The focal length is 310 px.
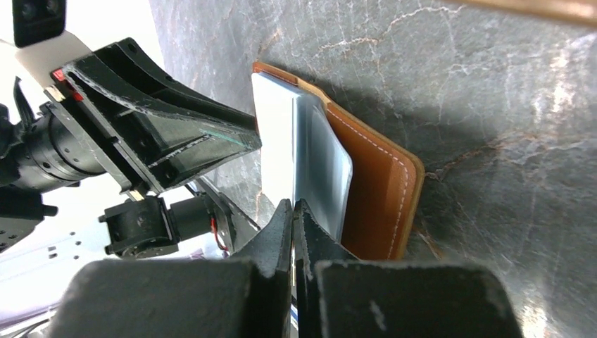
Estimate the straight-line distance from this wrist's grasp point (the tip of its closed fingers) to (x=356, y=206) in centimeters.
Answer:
3.0

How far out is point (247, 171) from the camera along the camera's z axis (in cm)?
30.9

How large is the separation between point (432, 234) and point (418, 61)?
2.59 inches

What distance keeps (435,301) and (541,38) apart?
0.254ft

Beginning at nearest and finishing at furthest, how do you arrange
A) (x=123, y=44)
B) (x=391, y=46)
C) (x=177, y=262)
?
1. (x=177, y=262)
2. (x=391, y=46)
3. (x=123, y=44)

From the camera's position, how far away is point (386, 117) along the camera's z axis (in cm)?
12.5

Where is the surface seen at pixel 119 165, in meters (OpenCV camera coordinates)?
(-0.122, -0.003, 0.208)

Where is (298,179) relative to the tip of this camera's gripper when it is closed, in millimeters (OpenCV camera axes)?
(2, -12, 20)

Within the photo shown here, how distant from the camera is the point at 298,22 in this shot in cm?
16.3

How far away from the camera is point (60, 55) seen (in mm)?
195

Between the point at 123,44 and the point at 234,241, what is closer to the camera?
the point at 123,44

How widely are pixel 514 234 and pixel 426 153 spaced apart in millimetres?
38

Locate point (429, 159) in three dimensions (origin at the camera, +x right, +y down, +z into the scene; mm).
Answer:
(49, -4, 112)

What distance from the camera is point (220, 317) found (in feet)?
0.100

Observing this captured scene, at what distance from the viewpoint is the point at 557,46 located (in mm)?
72

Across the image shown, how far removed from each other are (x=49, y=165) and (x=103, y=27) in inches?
21.48

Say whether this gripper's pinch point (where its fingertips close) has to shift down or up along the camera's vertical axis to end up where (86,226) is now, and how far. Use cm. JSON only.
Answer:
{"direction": "down", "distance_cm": 6.0}

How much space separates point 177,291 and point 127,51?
232mm

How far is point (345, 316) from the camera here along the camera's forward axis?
0.031m

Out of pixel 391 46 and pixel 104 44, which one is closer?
pixel 391 46

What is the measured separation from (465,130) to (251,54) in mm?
174

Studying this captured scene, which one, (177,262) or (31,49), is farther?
(31,49)

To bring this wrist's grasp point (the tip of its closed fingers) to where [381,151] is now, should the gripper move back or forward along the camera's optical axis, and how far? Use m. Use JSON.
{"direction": "back", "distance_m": 0.029}

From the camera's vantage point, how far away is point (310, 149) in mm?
162

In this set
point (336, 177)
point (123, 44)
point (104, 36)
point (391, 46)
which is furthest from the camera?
point (104, 36)

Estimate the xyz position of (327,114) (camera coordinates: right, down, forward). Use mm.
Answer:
(15, -27, 149)

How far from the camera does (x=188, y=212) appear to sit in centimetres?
46.3
